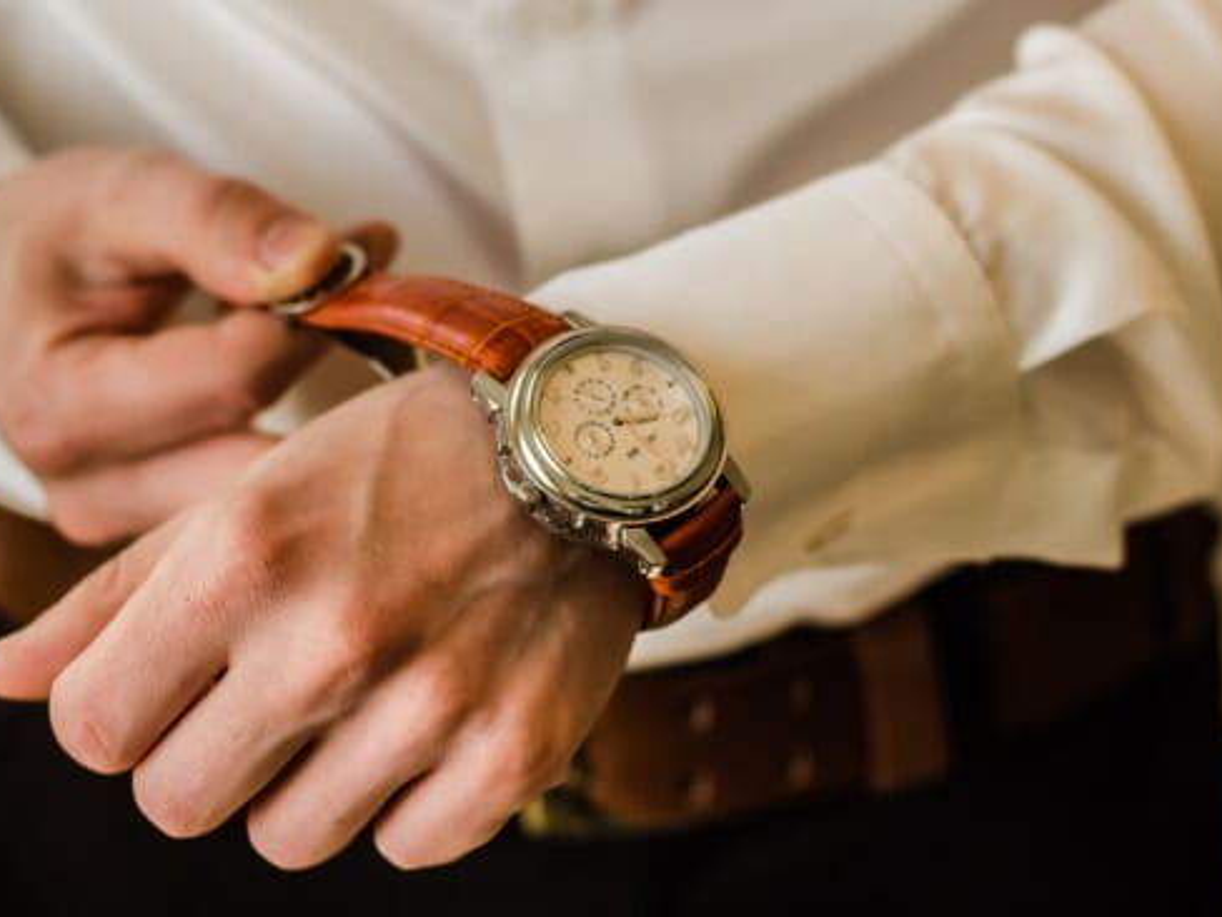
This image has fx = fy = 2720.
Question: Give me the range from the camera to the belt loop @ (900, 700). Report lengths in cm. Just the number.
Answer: 62.6

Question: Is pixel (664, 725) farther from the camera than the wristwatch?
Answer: Yes

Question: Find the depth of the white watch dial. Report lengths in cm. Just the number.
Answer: 47.6

